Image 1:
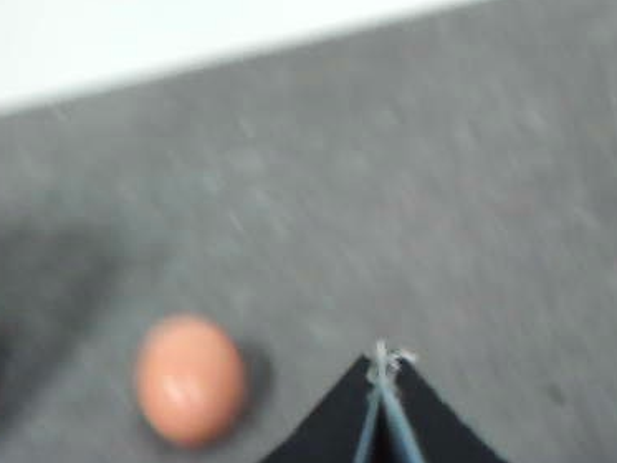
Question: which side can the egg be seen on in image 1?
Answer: Left

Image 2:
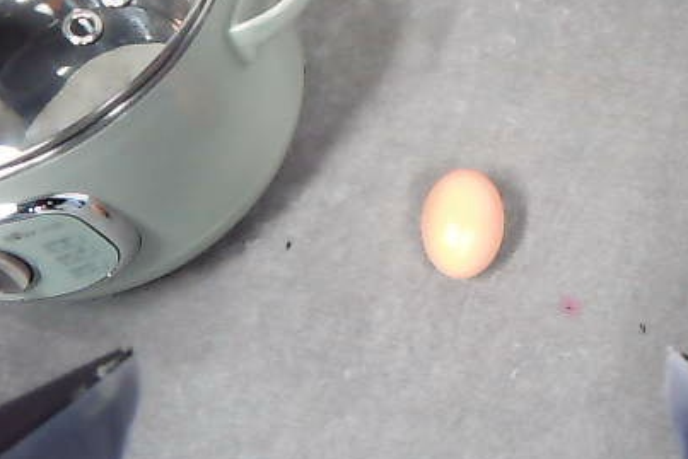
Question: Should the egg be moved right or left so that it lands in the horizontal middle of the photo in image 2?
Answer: Left

